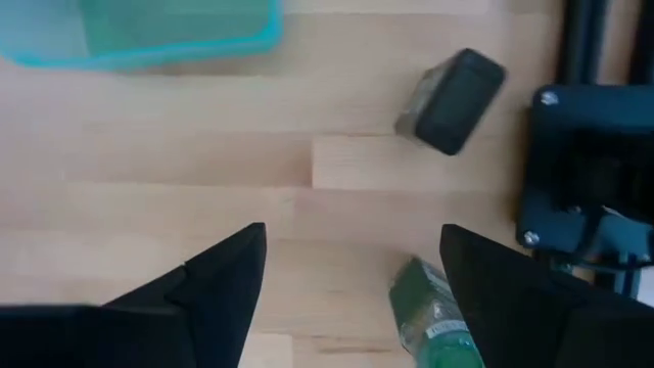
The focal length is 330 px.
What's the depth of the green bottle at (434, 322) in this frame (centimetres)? around 20.4 cm
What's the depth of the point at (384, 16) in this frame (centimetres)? around 25.8 cm
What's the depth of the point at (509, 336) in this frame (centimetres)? around 7.4 cm
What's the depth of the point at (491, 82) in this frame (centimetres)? around 18.5 cm
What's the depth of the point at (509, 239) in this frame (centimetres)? around 28.1 cm
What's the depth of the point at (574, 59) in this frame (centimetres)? around 23.9 cm
